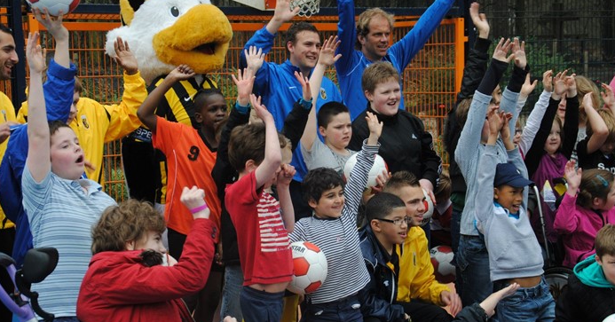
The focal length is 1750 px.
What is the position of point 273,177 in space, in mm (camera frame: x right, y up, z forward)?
(-176, -88, 9147)

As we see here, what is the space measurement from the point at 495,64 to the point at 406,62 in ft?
8.56

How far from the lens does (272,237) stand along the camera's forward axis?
9.24 m

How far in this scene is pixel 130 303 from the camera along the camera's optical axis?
7.38 m

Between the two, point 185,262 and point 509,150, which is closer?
point 185,262

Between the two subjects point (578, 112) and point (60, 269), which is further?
point (578, 112)

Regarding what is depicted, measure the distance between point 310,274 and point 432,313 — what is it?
1574mm

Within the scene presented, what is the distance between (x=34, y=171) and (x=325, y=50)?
321 centimetres

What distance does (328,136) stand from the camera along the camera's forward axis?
37.2 ft

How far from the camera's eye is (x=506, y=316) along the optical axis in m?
10.9

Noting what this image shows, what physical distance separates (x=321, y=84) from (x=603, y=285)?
9.71 feet

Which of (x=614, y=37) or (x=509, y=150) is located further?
(x=614, y=37)

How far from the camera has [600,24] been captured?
2070 cm

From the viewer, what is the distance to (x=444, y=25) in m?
18.0

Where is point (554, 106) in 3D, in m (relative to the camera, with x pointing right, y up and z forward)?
(1.82, 0.40, 12.92)

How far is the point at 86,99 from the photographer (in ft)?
39.1

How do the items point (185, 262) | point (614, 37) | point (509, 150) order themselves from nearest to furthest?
point (185, 262)
point (509, 150)
point (614, 37)

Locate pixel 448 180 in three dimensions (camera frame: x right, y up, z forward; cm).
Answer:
(105, -15, 1305)

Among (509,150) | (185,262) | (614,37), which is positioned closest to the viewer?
(185,262)

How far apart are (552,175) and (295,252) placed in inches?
168

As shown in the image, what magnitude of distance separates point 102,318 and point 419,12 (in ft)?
36.4

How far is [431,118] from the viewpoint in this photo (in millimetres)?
18418

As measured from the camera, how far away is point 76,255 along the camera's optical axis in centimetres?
851
